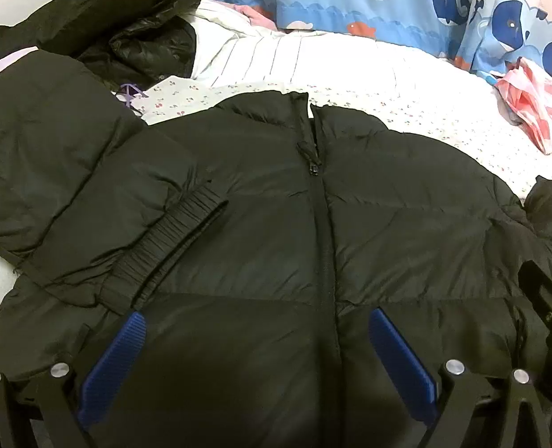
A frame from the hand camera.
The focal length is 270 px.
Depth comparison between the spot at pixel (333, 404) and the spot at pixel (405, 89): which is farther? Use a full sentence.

Looking at the spot at pixel (333, 404) and the spot at pixel (405, 89), the one further back is the spot at pixel (405, 89).

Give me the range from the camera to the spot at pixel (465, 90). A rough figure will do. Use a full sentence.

The spot at pixel (465, 90) is at a depth of 61 cm.

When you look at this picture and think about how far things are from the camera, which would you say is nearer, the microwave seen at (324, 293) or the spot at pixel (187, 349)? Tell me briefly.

I can't find the microwave in this picture.

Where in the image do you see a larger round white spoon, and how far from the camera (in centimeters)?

This photo doesn't show any larger round white spoon.

